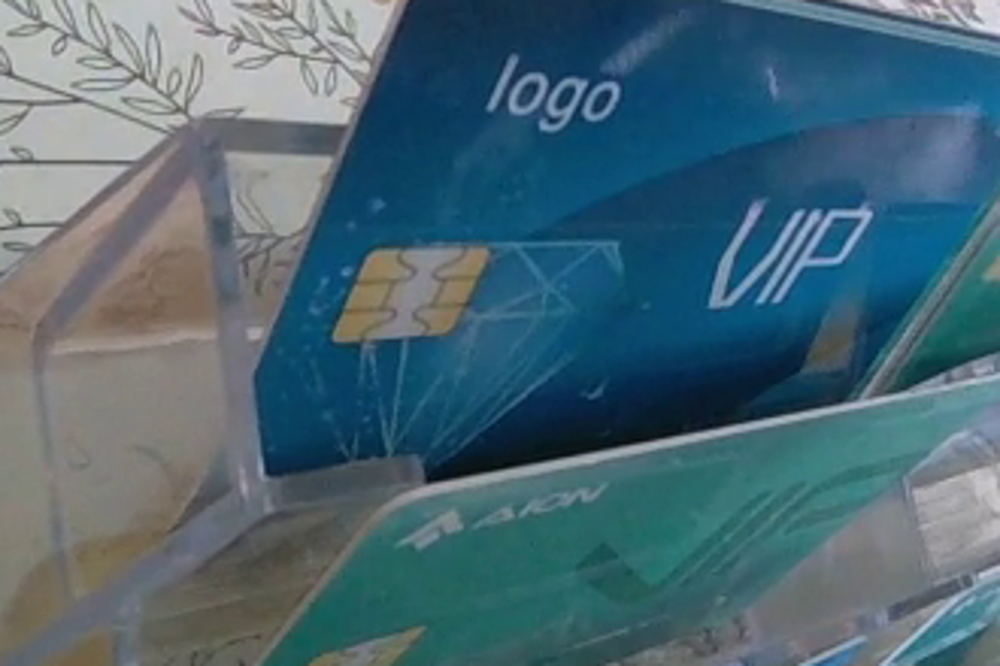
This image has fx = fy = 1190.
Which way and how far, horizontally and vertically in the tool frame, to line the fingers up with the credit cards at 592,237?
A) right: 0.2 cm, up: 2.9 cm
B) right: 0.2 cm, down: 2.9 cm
A

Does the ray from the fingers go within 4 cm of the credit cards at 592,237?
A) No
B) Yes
B

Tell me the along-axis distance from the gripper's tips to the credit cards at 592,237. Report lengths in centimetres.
1.2 cm

